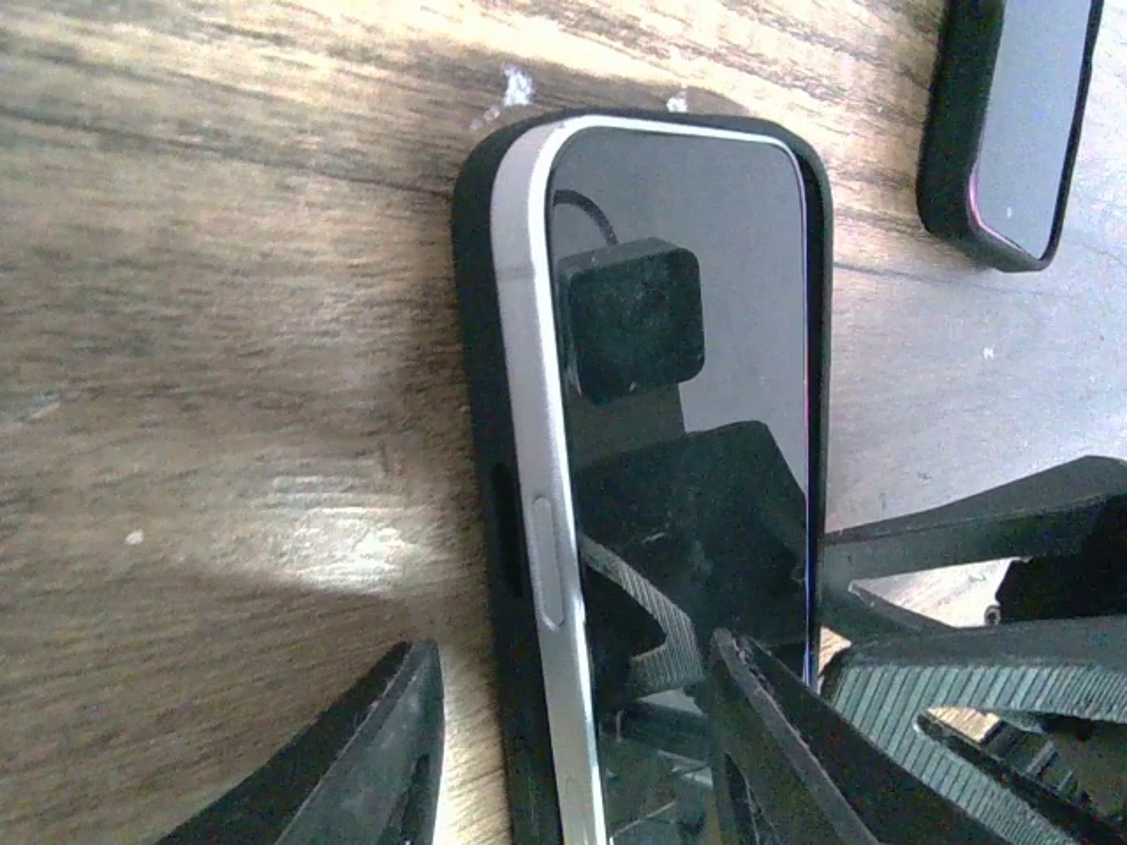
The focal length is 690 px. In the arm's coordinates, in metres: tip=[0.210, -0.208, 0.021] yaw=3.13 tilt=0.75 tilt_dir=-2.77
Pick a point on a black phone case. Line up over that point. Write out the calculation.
Black phone case: at (534, 805)
Where the gripper would land: (574, 679)
Offset right in the picture ≈ -0.003 m
Offset up in the picture ≈ -0.023 m
Picture right, in the arm's axes = (cos(yaw), sin(yaw)) = (cos(3.13), sin(3.13)) = (-1.000, 0.012)
Picture up, in the arm's axes = (-sin(yaw), cos(yaw)) = (-0.012, -1.000)
Move = offset right * picture right + offset up * picture up = -0.003 * (-1.000, 0.012) + (-0.023) * (-0.012, -1.000) = (0.003, 0.023) m
Goal = tip + move = (0.210, -0.208) + (0.003, 0.023) = (0.213, -0.185) m
Length of the move = sqrt(0.003^2 + 0.023^2) = 0.023 m
Lined up already (within 0.02 m)? 0.023 >= 0.02, so no
